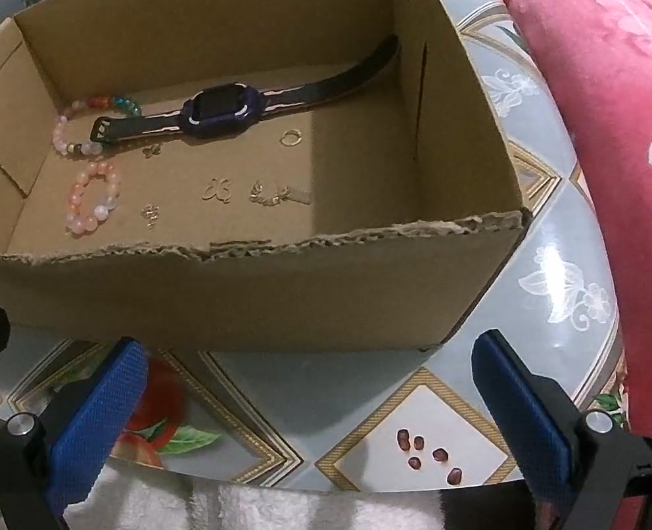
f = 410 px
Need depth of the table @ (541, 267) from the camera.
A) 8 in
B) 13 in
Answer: A) 8 in
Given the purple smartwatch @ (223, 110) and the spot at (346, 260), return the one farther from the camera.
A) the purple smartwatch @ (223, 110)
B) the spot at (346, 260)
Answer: A) the purple smartwatch @ (223, 110)
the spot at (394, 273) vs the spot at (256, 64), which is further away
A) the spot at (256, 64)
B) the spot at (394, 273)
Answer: A) the spot at (256, 64)
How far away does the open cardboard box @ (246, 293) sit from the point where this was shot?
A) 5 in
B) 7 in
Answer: A) 5 in
